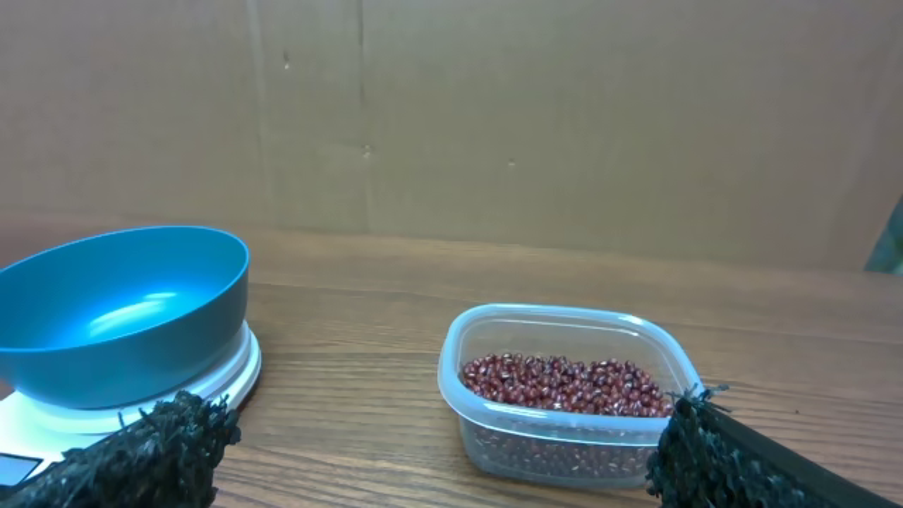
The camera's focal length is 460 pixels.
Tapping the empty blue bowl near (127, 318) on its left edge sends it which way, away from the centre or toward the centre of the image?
toward the centre

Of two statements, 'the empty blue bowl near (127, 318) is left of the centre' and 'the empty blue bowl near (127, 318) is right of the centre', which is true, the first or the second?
the first

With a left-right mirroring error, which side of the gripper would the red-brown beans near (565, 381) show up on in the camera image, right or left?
left

